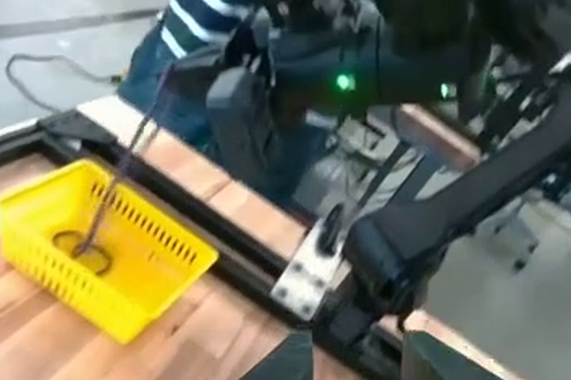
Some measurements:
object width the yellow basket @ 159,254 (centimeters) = 15.9
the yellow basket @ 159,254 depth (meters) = 0.498
